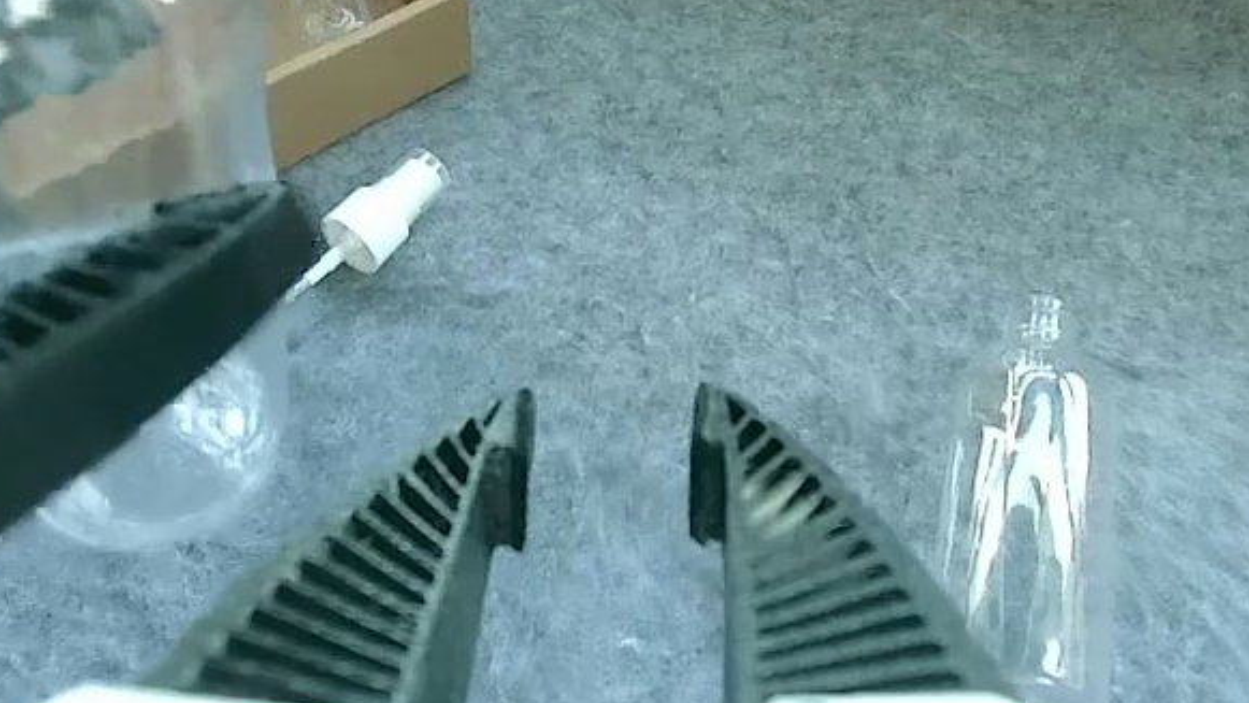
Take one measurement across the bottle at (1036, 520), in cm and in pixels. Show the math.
Physical size ≈ 4.6 cm
Edges: (943, 519), (1110, 522)
Apparent size = √((1110 - 943)² + (522 - 519)²) = 167 px
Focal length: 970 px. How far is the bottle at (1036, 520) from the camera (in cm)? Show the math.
Distance from the camera = focal length · physical size / apparent size = 970 · 4.6 / 167 = 26.7 cm
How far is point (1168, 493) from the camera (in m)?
0.273
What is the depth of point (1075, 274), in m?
0.314
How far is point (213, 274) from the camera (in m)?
0.096
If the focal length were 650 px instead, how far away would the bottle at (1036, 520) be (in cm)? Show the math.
Distance from the camera = focal length · physical size / apparent size = 650 · 4.6 / 167 = 17.9 cm
